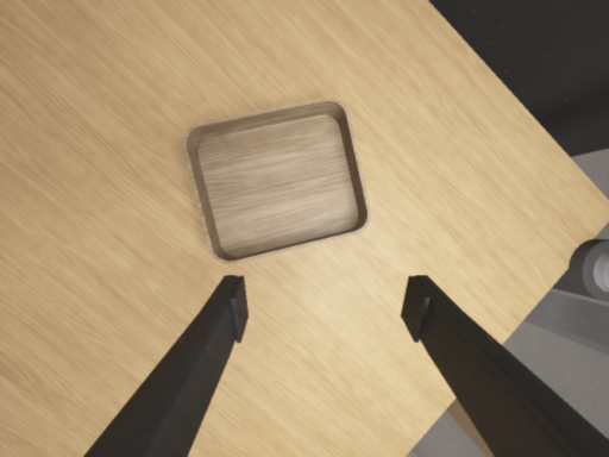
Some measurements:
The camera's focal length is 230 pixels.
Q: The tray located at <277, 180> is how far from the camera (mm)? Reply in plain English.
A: Close to 308 millimeters.
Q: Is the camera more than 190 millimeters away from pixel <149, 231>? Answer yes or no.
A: Yes.
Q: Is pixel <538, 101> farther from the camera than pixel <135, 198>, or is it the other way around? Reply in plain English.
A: Pixel <538, 101> is further.
